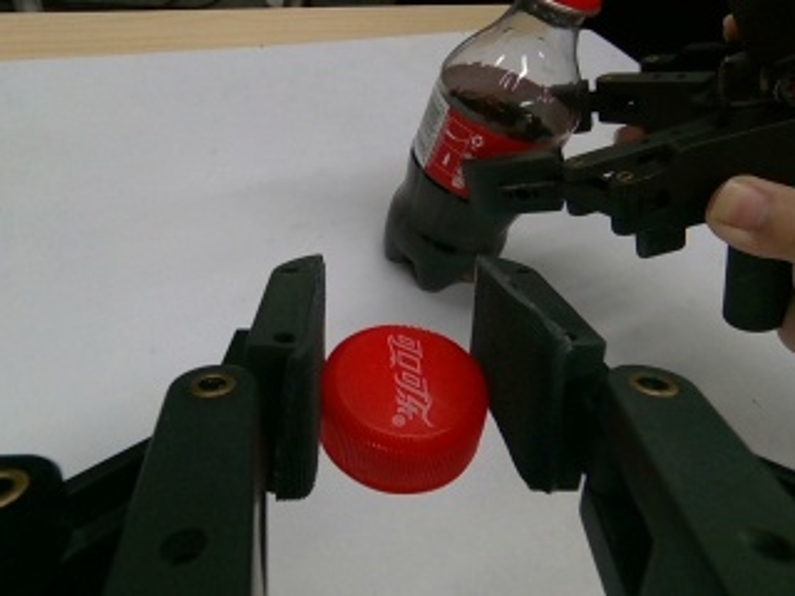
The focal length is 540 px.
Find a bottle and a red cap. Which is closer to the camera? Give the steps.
Bottle: pixel (503, 110), depth ≈ 20.9 cm
Red cap: pixel (403, 388), depth ≈ 9.4 cm
Depths: 9.4 < 20.9
Closer: red cap
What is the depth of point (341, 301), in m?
0.266
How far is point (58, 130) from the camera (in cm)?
29.3
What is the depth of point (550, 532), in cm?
21.8
